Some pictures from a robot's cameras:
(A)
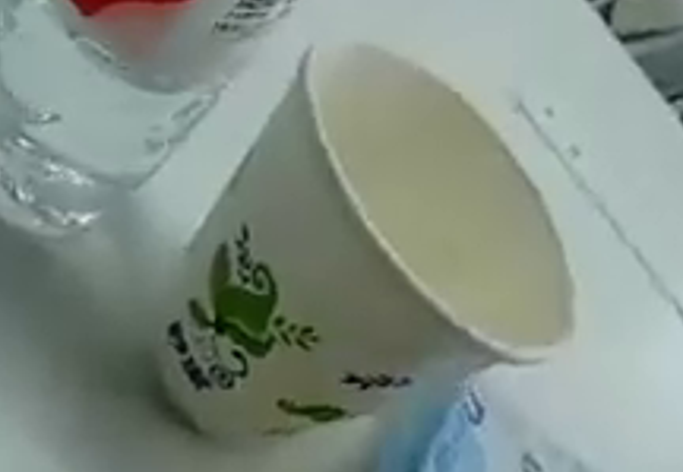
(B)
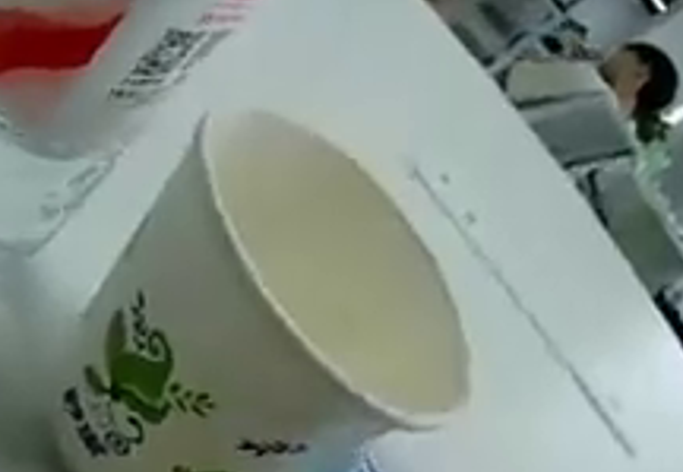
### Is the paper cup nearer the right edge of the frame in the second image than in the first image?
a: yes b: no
b: no

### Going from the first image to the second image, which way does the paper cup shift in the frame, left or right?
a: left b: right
a: left

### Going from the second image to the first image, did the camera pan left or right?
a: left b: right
a: left

